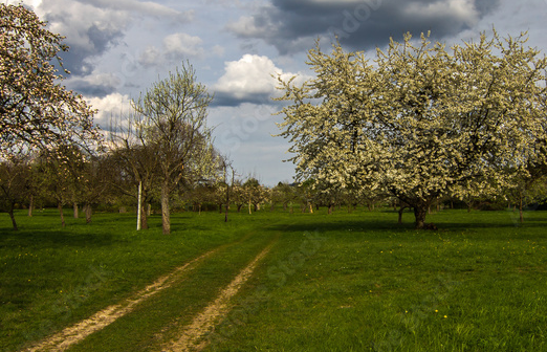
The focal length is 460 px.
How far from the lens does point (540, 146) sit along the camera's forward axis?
1134 inches

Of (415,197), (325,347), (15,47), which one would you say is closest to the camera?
(325,347)

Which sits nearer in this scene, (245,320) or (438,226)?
(245,320)

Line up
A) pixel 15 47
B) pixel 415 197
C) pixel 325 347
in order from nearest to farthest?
pixel 325 347, pixel 15 47, pixel 415 197

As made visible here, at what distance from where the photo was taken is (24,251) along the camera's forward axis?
21.5m

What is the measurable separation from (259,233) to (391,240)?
1494 cm

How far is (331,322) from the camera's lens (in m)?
9.49

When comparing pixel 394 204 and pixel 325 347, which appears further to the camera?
pixel 394 204

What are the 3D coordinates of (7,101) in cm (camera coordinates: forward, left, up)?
(1981, 1079, 316)

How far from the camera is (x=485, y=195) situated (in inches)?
1103

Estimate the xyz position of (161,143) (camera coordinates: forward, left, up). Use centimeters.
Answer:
(3785, 877, 278)

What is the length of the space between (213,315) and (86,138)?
532 inches

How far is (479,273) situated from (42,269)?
14.9 metres

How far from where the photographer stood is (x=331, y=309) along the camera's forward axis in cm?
1075

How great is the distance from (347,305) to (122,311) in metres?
5.66

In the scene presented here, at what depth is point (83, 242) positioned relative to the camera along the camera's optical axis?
26609 mm

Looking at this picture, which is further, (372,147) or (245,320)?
(372,147)

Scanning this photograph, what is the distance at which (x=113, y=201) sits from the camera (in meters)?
74.0

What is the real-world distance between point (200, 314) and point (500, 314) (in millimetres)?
6776

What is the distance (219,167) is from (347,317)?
43.2 m

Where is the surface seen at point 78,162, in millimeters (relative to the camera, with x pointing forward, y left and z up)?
(21741, 8710, 679)

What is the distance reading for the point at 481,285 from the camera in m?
12.0

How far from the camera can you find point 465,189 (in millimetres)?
27540
